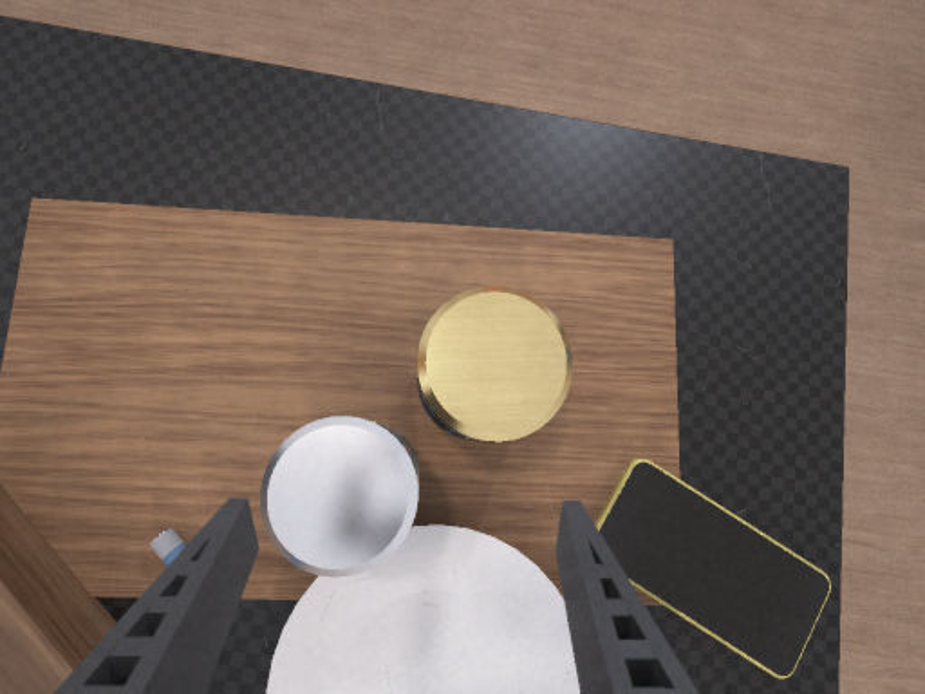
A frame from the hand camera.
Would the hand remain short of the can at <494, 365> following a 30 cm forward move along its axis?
no
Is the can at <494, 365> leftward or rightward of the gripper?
right
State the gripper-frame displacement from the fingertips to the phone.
right: 17.2 cm; down: 19.6 cm; forward: 15.0 cm
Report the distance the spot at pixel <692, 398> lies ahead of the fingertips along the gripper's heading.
22.4 cm
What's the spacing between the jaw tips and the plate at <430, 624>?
24.8 cm
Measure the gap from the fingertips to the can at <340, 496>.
11.5 cm
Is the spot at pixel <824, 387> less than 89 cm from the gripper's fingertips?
yes
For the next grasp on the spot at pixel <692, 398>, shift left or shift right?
right
